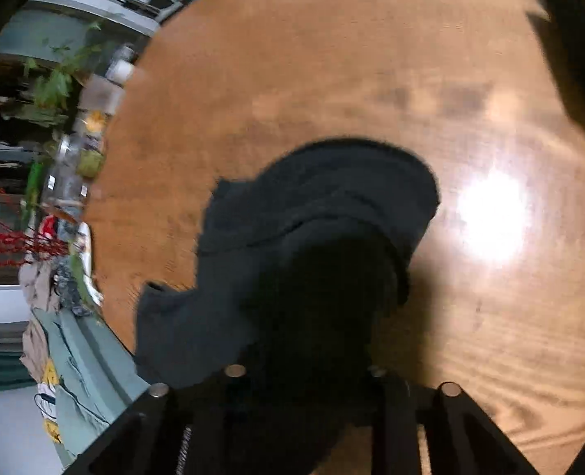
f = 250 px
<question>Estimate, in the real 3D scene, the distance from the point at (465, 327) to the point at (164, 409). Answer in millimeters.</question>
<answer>Around 183 mm.</answer>
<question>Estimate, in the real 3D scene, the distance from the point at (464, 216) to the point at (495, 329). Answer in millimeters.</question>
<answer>Around 86 mm.</answer>
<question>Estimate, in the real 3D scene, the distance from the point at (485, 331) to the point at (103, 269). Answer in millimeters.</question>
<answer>Around 655 mm.</answer>
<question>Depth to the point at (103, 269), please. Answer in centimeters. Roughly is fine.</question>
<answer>It's roughly 46 cm from the lens.</answer>
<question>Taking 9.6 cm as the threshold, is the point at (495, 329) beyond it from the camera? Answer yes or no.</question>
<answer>Yes</answer>
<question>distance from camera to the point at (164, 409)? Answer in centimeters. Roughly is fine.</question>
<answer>Depth: 6 cm.</answer>
